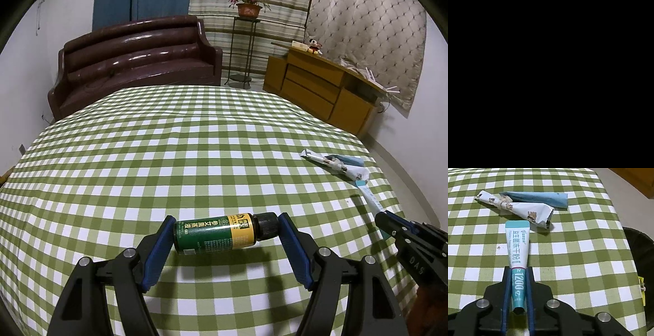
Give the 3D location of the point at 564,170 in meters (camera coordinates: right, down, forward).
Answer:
(0.028, -0.136, 0.255)

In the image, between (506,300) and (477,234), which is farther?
(477,234)

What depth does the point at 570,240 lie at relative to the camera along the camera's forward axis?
0.566 ft

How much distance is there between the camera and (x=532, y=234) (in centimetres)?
17.4

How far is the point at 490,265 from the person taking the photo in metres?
0.149

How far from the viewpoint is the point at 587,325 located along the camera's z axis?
0.245 feet

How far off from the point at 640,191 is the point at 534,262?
1.521 meters

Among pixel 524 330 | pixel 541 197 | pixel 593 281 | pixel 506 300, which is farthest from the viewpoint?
pixel 541 197

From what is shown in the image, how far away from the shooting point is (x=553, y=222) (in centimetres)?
18.5

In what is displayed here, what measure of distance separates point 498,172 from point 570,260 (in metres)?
0.190

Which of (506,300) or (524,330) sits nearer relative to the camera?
(506,300)

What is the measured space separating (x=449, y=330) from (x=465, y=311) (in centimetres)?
1.3

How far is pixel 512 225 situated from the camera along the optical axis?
0.508 feet

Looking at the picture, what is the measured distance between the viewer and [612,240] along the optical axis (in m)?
0.174

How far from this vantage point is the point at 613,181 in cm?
133.1

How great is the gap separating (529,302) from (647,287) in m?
0.353

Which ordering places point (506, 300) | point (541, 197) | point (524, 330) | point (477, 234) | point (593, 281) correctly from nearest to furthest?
point (506, 300) → point (524, 330) → point (593, 281) → point (477, 234) → point (541, 197)

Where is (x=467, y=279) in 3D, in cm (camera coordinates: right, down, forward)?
(-7.6, 2.8, 13.7)

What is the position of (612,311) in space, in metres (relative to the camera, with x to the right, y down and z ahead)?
(0.055, 0.052, 0.130)

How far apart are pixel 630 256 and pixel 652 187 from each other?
1.389m

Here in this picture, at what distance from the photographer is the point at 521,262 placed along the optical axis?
0.125 metres

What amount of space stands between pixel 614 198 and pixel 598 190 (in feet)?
3.610

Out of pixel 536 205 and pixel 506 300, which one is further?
pixel 536 205
